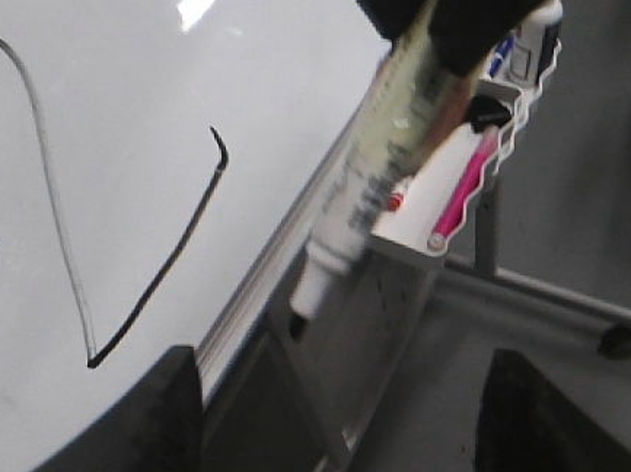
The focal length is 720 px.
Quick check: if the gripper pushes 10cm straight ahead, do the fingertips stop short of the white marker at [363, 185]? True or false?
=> False.
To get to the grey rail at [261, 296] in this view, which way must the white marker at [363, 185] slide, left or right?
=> Left.
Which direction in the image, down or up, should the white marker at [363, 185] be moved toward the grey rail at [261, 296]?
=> Down.
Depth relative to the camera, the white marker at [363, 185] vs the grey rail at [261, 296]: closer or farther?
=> Closer.
